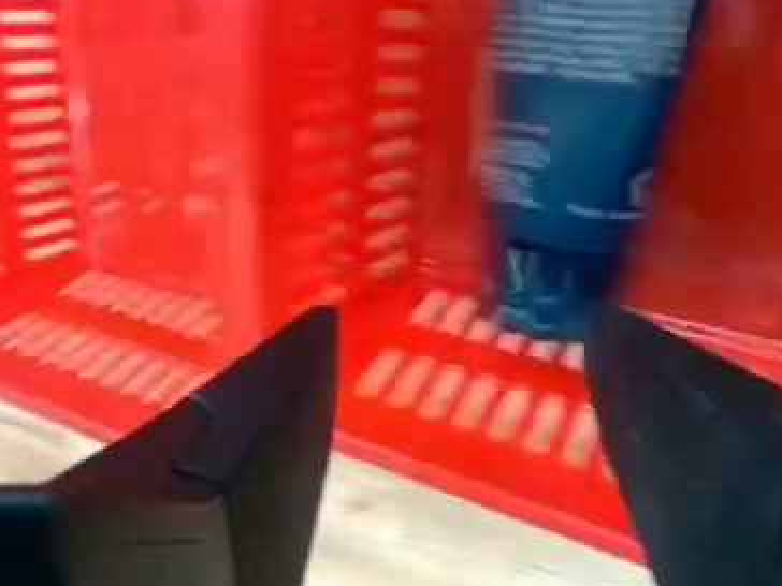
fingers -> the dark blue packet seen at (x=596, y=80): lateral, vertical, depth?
2 centimeters right, 3 centimeters up, 4 centimeters forward

